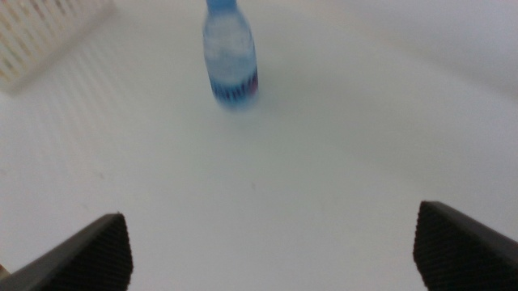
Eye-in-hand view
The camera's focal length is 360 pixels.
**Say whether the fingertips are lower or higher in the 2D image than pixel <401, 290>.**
The fingertips are higher in the 2D image.

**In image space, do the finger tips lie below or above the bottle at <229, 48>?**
The finger tips appear below the bottle at <229, 48> in the 2D image.

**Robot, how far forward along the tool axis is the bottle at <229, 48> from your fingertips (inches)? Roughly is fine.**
Estimated 13 in.

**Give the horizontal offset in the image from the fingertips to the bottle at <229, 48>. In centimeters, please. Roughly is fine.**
Estimate: 4 cm left.

